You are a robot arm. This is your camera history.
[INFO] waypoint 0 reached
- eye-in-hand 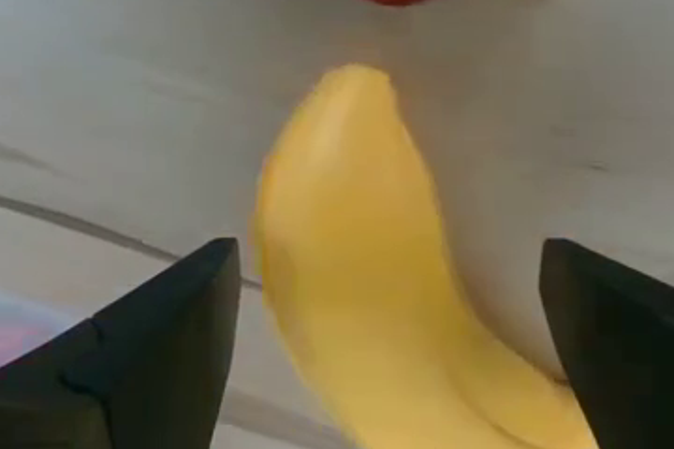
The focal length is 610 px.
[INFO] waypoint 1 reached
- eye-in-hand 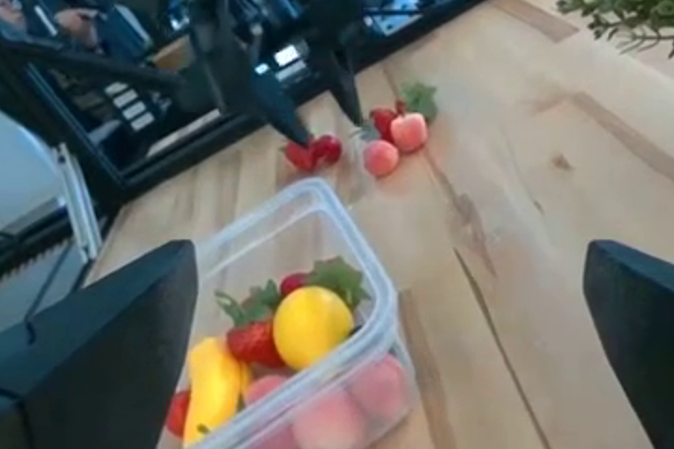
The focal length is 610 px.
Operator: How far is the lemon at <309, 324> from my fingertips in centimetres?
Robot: 22.0
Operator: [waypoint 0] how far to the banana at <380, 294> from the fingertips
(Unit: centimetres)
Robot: 1.5
